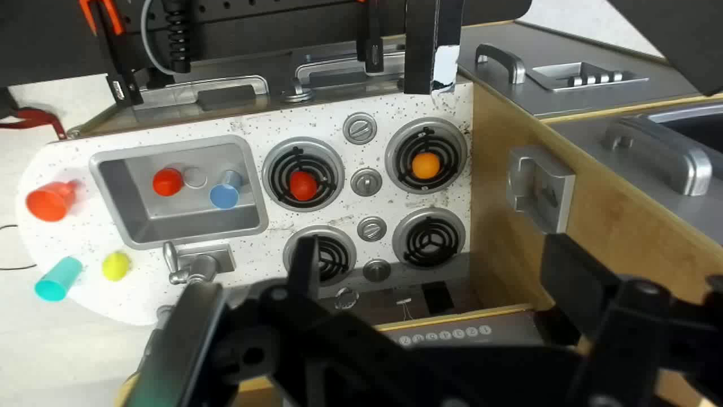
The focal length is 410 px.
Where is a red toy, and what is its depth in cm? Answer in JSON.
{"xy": [303, 185], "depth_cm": 65.2}
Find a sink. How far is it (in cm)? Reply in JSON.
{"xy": [186, 227], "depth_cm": 74.5}
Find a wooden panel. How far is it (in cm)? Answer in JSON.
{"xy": [491, 203], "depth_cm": 61.6}
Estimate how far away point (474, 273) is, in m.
0.76
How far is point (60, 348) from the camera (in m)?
1.60
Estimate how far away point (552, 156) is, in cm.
42.1
